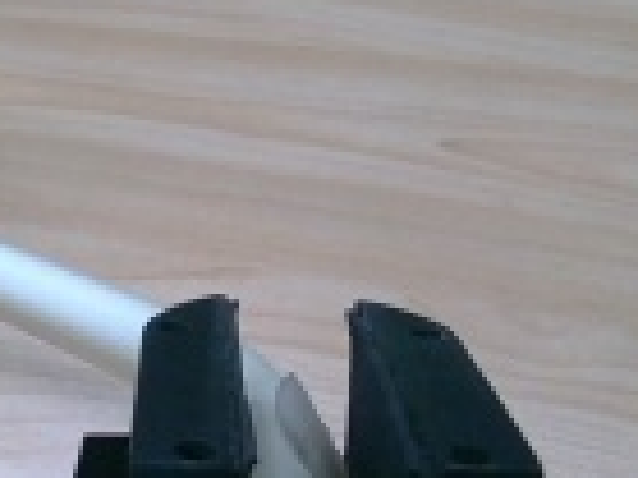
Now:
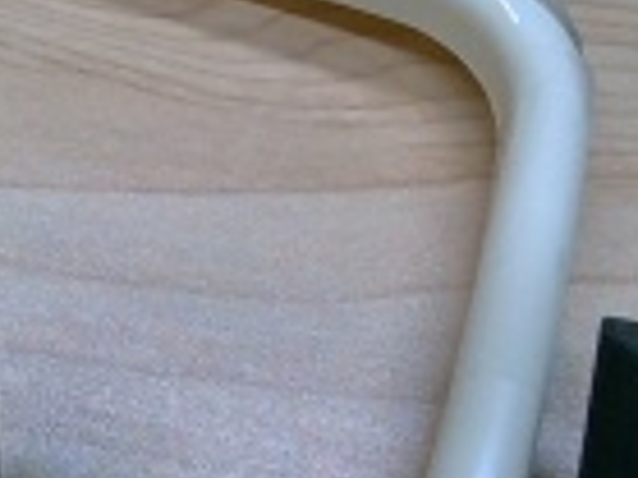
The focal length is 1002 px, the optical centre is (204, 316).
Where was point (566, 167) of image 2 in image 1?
out of view
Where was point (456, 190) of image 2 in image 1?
out of view
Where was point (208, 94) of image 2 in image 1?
out of view
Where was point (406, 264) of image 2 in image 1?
out of view
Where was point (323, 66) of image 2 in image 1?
out of view
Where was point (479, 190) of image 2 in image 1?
out of view
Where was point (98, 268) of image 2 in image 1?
out of view
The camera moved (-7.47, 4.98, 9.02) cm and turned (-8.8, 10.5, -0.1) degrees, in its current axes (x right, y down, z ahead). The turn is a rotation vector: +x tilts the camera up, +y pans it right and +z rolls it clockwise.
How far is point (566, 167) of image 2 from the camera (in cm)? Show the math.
Match in image 1: out of view, so can't triangulate
Estimated depth ≈ 11.3 cm
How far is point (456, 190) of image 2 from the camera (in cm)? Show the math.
Match in image 1: out of view, so can't triangulate
Estimated depth ≈ 12.9 cm
